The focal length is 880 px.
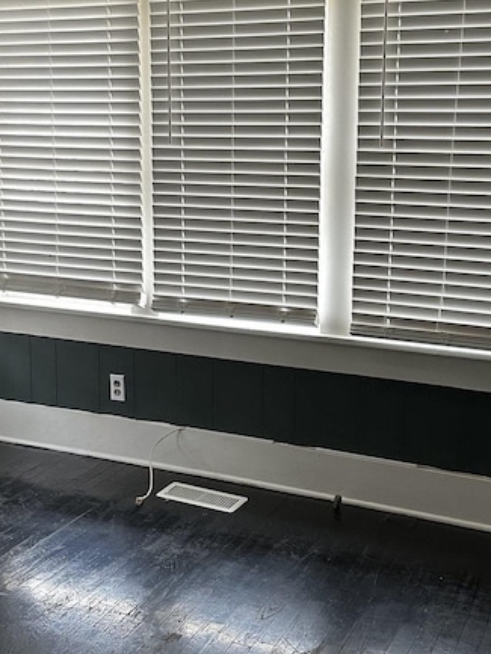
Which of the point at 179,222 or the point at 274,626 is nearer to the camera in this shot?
the point at 274,626

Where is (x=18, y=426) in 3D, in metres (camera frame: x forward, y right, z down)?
(4.34, -1.11, 0.48)

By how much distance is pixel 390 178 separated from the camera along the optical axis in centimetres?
329

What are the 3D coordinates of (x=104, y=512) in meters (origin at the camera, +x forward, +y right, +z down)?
(3.59, -0.56, 0.74)

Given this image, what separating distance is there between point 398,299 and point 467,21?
3.46 feet

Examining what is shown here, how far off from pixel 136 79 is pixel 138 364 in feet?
4.14

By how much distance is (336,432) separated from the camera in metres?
3.64

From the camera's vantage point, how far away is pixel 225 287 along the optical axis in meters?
3.71

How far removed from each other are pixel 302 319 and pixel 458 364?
66 centimetres

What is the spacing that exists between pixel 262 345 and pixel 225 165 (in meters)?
0.76

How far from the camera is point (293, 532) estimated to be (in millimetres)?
3405

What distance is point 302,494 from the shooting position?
3.72m

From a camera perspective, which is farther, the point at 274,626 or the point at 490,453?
the point at 490,453

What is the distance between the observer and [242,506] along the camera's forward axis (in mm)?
3620

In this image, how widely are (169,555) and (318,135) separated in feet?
5.51

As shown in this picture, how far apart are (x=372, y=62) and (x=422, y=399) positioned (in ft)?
4.30

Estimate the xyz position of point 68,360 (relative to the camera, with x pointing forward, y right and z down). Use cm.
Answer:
(416, -83, 15)

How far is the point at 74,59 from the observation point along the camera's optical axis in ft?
12.5

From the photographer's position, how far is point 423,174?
127 inches

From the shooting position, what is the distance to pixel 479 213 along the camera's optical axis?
3.16 meters
